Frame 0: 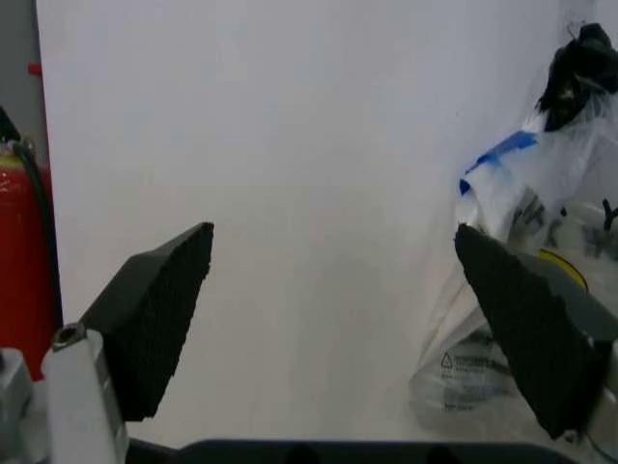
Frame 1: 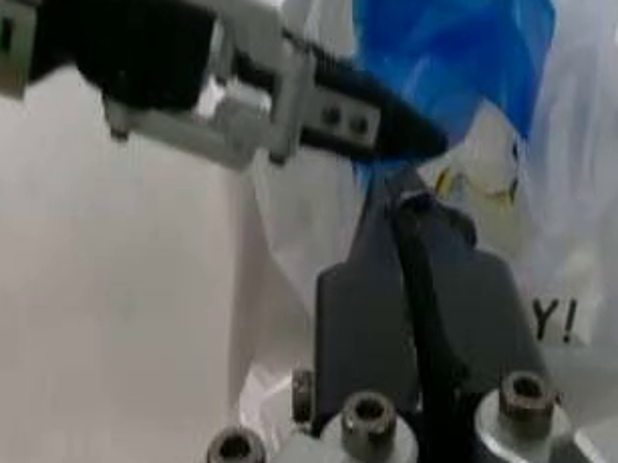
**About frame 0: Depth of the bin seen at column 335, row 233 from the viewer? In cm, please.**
about 48.8 cm

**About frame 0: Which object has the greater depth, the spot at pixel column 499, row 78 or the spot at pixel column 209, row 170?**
the spot at pixel column 209, row 170

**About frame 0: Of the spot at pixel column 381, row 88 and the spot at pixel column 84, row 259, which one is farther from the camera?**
the spot at pixel column 84, row 259

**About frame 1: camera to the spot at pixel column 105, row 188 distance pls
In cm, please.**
about 60.3 cm

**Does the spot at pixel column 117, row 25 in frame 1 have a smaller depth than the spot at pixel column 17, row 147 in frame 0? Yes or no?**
yes

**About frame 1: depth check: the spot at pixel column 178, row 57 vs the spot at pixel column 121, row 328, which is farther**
the spot at pixel column 121, row 328

